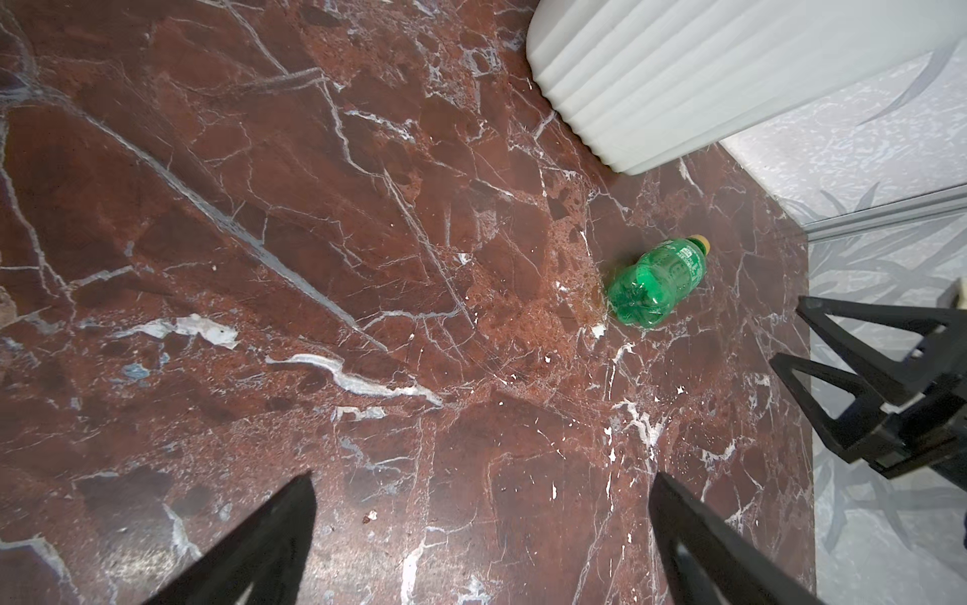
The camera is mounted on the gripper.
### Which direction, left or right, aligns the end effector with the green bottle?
For the green bottle, it's right.

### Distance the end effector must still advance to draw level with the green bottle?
Approx. 0.255 m.

